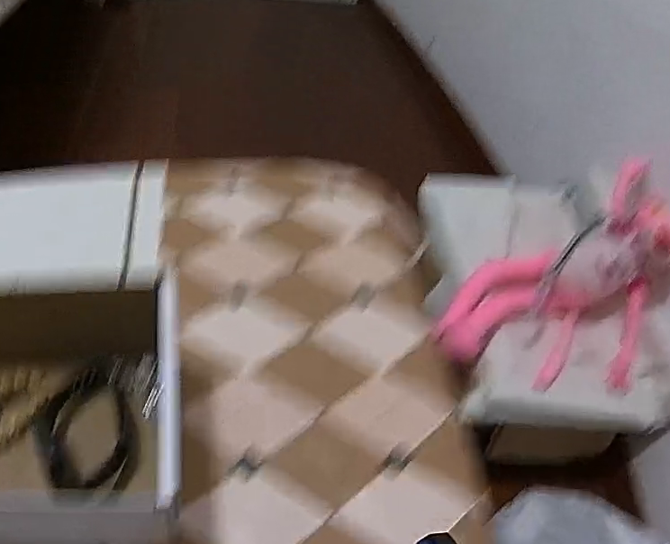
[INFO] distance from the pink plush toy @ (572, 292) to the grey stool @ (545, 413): 0.197 m.
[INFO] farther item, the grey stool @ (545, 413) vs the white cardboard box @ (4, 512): The grey stool.
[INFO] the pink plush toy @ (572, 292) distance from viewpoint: 0.760 m.
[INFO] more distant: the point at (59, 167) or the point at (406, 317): The point at (59, 167).
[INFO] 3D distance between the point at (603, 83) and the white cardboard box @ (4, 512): 1.015 m.
